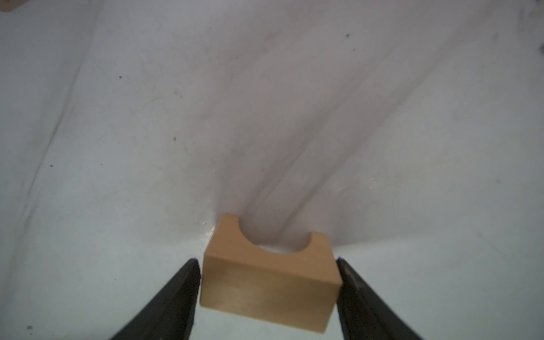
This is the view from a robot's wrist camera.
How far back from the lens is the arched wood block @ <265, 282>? ~0.080m
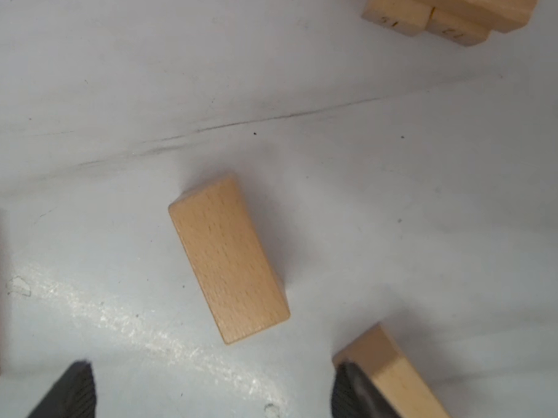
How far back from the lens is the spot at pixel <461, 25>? ~0.178m
